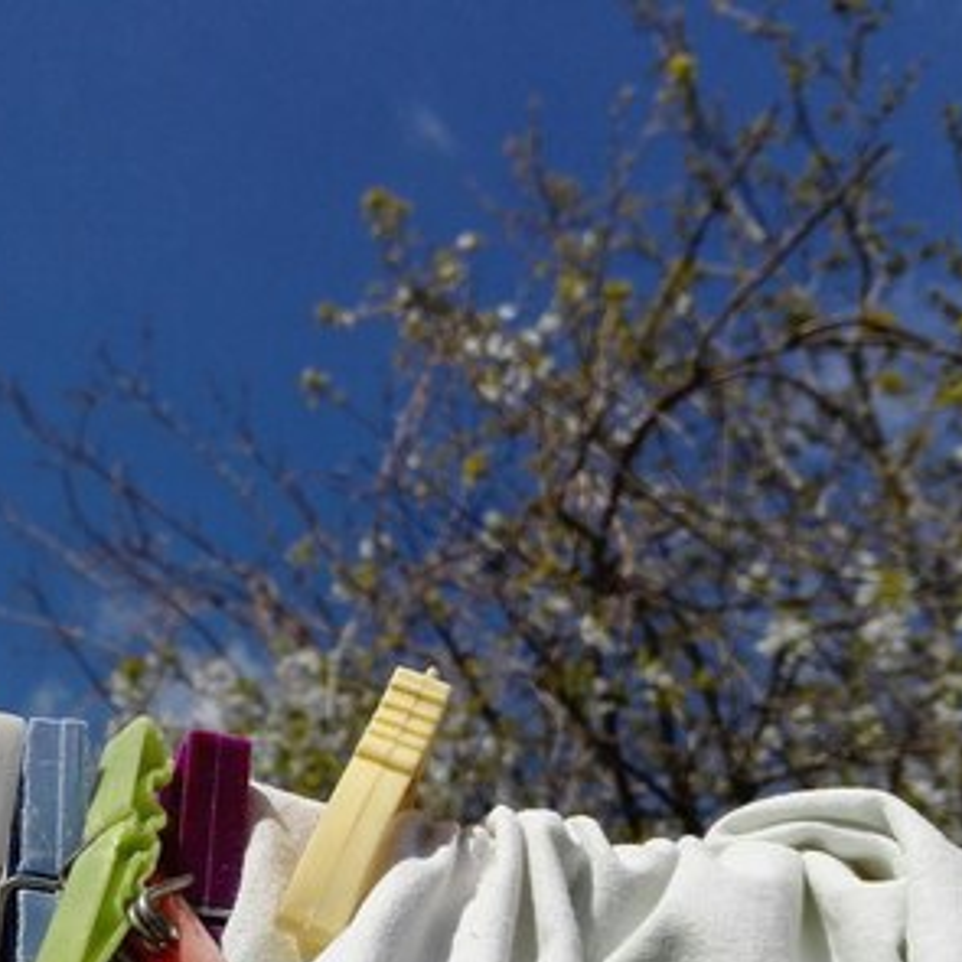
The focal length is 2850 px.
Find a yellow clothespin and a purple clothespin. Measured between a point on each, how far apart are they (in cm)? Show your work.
Yellow clothespin: pixel (363, 813), depth ≈ 40.8 cm
Purple clothespin: pixel (210, 872), depth ≈ 40.9 cm
Difference across the image ≈ 2.4 cm
Depth difference = 40.9 - 40.8 = 0.1 cm
Total distance = √(difference across the image² + depth difference²) = √(2.4² + 0.1²) = 2.4 cm
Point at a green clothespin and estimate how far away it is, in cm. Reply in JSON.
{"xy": [96, 888], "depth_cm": 38.4}
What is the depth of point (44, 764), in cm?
41.1
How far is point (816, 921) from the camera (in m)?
0.416
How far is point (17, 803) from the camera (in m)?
0.413
